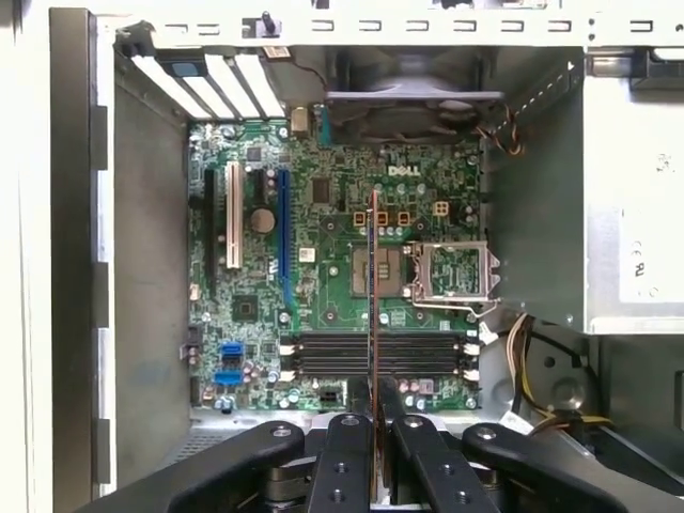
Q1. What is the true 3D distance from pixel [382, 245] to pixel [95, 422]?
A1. about 231mm

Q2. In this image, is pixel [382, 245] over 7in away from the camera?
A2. yes

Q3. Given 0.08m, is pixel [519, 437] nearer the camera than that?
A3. no

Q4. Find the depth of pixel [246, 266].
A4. about 356mm

